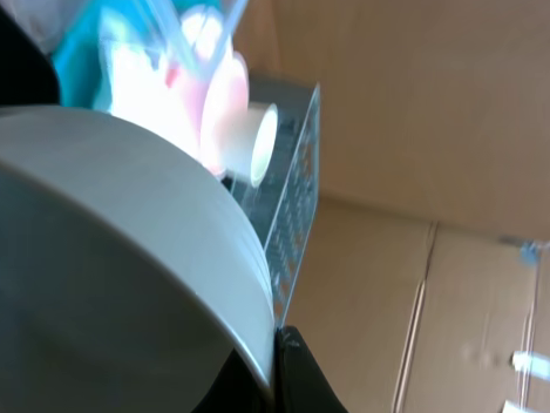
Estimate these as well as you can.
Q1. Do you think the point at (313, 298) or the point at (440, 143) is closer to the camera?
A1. Comparing the point at (313, 298) with the point at (440, 143), the nearer to the camera is the point at (440, 143).

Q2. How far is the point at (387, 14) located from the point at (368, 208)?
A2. The distance from the point at (387, 14) to the point at (368, 208) is 788 mm.

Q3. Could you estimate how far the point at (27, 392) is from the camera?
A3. The distance from the camera to the point at (27, 392) comes out to 124 mm.

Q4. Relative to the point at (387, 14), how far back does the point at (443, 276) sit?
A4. The extra depth of the point at (443, 276) over the point at (387, 14) is 602 mm.

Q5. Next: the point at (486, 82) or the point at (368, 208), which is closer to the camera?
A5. Of the two, the point at (486, 82) and the point at (368, 208), the one nearest the camera is the point at (486, 82).

